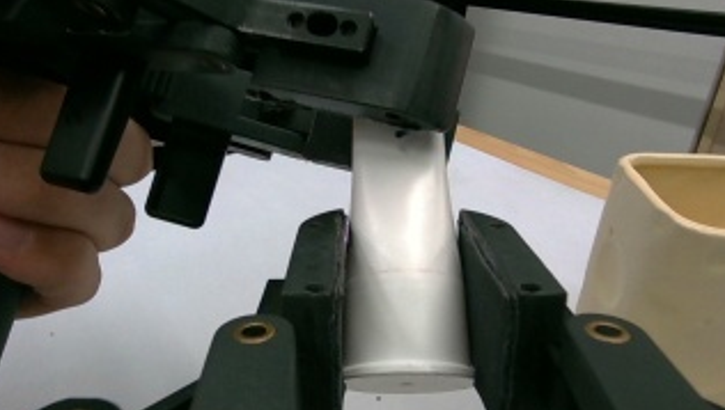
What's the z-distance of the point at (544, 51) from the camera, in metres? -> Approximately 1.555 m.
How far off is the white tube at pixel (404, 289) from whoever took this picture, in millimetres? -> Approximately 76 mm.
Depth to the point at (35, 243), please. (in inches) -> It's roughly 5.2 in from the lens.
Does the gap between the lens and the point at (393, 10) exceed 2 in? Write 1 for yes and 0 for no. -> 1
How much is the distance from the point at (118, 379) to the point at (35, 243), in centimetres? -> It comes to 15.2 cm.
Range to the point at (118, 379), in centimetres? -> Estimated at 25.5 cm.
